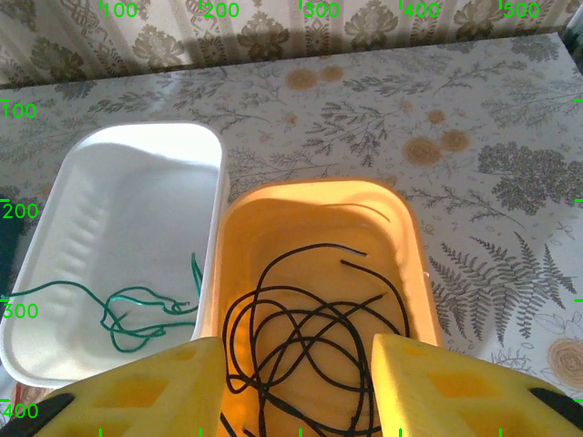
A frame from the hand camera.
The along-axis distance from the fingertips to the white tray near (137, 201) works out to 29.4 centimeters.
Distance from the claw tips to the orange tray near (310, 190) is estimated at 23.2 centimeters.
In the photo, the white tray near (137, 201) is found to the left of the gripper.
